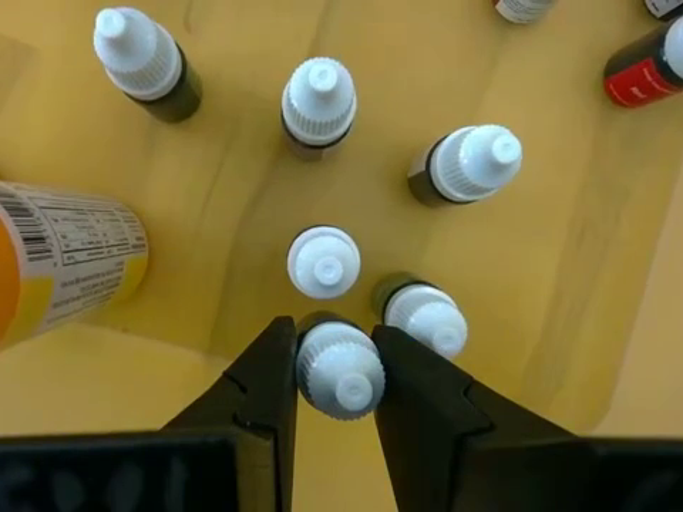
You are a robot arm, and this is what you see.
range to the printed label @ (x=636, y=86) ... 5.1 inches
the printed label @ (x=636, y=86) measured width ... 0.6 inches
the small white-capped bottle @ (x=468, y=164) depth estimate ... 4.0 inches
